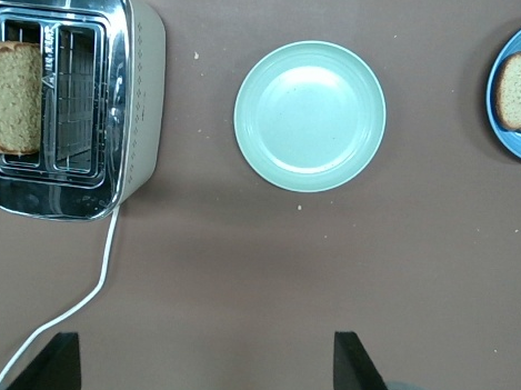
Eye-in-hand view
Looking at this frame, should the TCP go left to align with the bread slice at pixel (3,81)?

Yep

To center the toaster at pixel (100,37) on the gripper's axis, what sideways and vertical motion is required? [centimetres]

Slide 11.7 centimeters to the left and 17.2 centimeters up.

In the tool frame, what's the up-or-down component of the offset to the bread slice at pixel (3,81) from the tool axis? [centimetres]

Just 12.9 centimeters up.

How far ahead of the fingertips is the toaster, measured along the gripper's pointing direction? [centimetres]

It's 25.2 centimeters.

